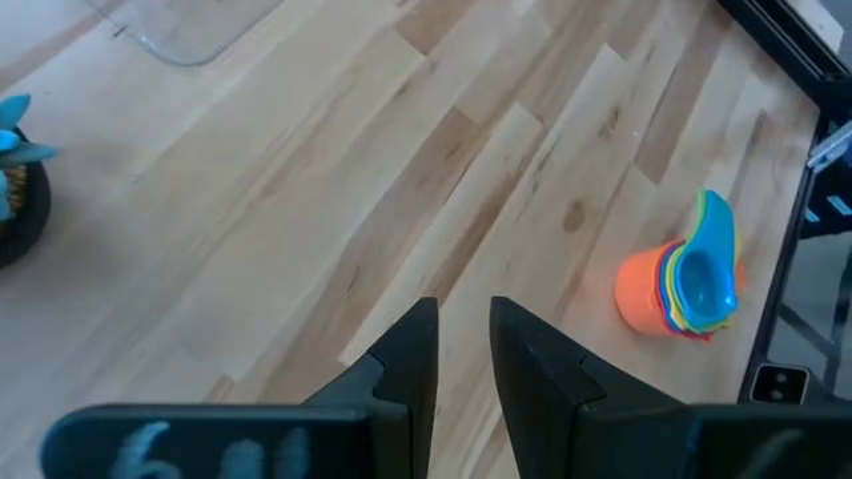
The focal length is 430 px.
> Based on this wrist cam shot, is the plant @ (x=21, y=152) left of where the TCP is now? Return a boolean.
true
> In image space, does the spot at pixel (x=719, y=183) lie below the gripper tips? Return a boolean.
false
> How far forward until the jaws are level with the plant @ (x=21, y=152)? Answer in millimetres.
~97 millimetres
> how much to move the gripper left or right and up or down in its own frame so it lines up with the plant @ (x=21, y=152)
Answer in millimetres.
193 millimetres left, then 28 millimetres up
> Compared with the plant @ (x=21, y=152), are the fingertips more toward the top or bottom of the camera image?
bottom
